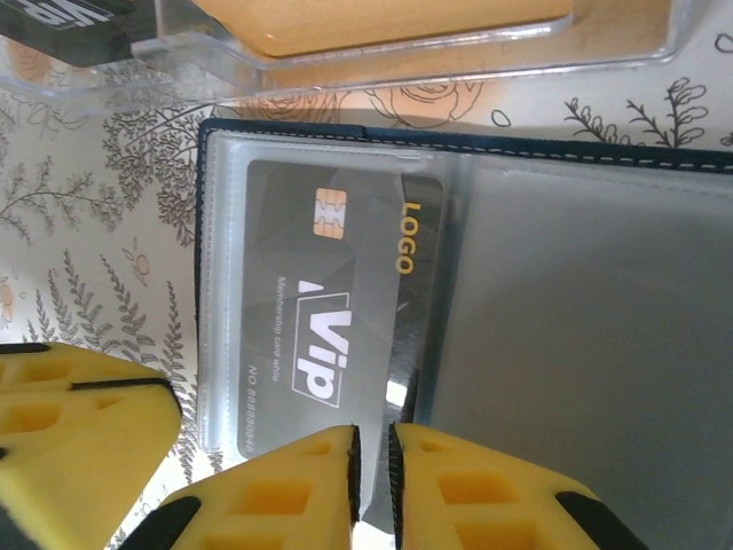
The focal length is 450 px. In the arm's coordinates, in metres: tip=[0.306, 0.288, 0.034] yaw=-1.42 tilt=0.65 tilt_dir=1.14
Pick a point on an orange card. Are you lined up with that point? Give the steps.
Orange card: pixel (389, 17)
Going straight down, the gripper lands at: (402, 423)
Offset right in the picture ≈ 0.005 m (measured parallel to the ground, though from here the point appears left of the landing spot)
Offset up in the picture ≈ 0.084 m
Picture right, in the arm's axes = (cos(yaw), sin(yaw)) = (cos(-1.42), sin(-1.42)) = (0.150, -0.989)
Picture up, in the arm's axes = (-sin(yaw), cos(yaw)) = (0.989, 0.150)
Move = offset right · picture right + offset up · picture up = 0.005 · (0.150, -0.989) + 0.084 · (0.989, 0.150) = (0.084, 0.008) m
Target = tip + move = (0.306, 0.288) + (0.084, 0.008) = (0.390, 0.296) m
Distance to move = √(0.084² + 0.008²) = 0.084 m
Lined up (within 0.02 m)? 0.084 ≥ 0.02, so no
